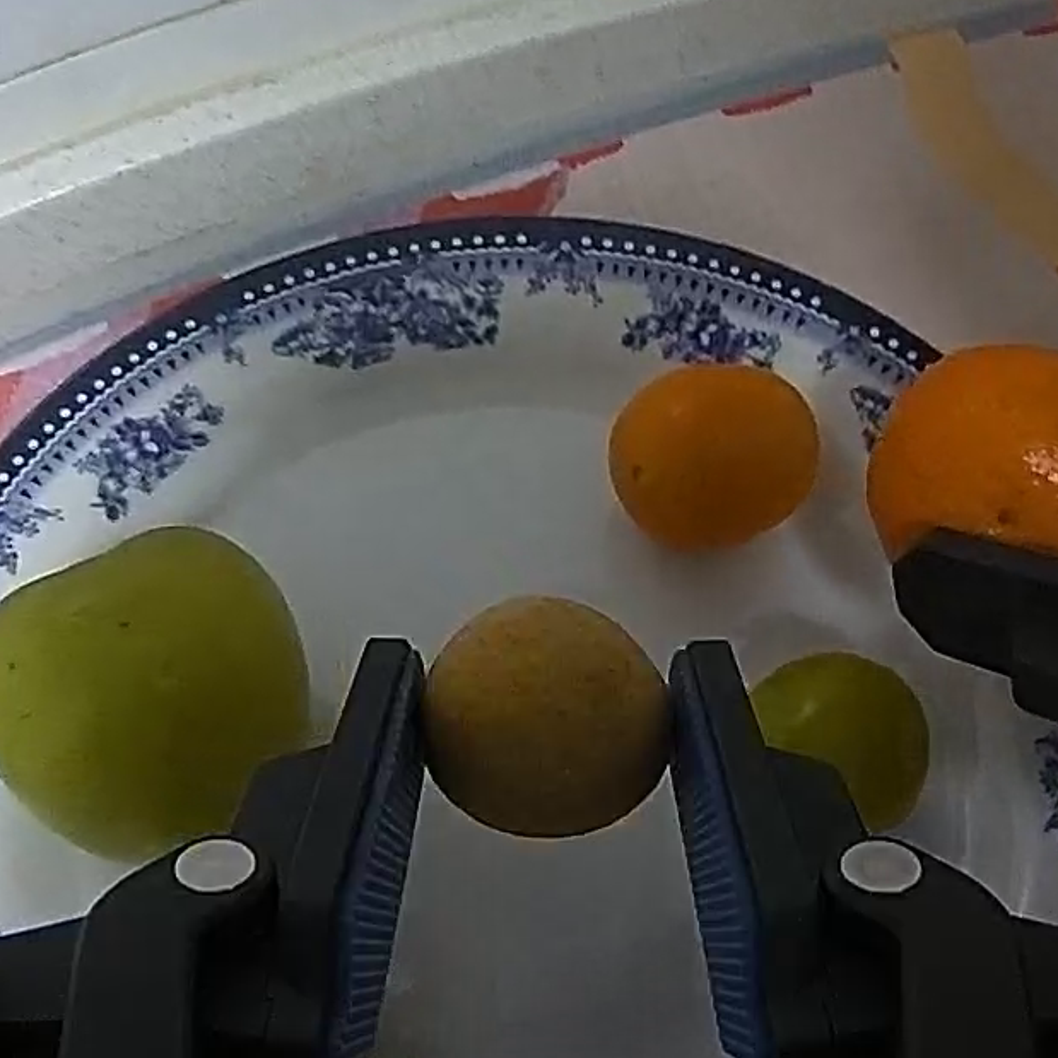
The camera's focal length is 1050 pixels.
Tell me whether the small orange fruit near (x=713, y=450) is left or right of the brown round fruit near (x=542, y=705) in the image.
right
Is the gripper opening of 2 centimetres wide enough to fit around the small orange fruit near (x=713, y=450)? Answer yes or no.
no
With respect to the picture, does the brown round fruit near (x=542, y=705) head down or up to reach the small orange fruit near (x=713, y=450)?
up
